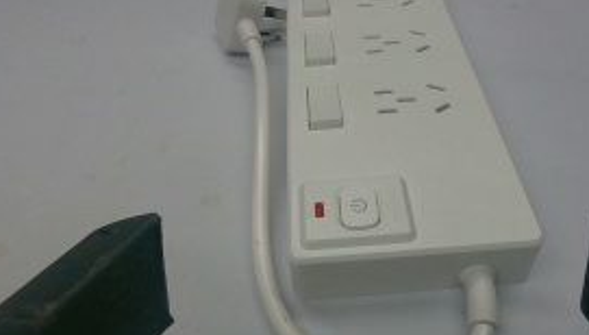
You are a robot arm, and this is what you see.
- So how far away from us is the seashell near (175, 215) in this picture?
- can't see any seashell
